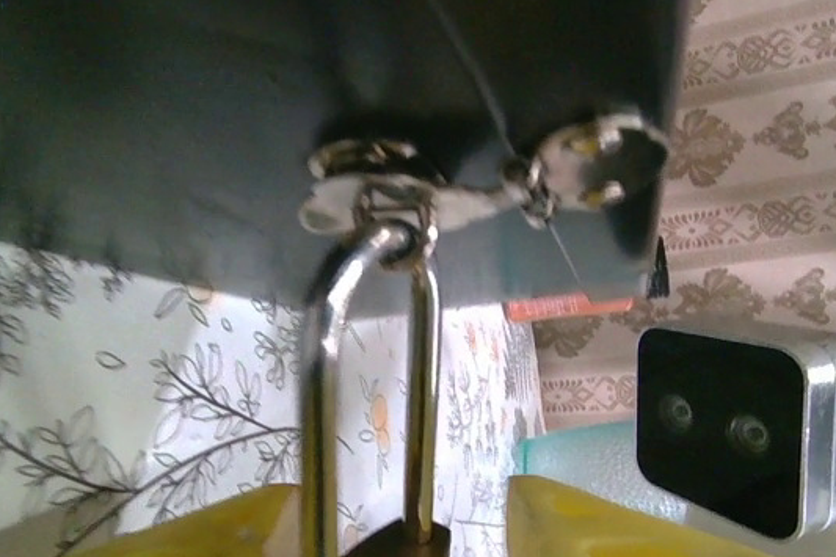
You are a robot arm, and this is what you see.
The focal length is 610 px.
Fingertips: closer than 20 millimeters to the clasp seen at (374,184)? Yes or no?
No
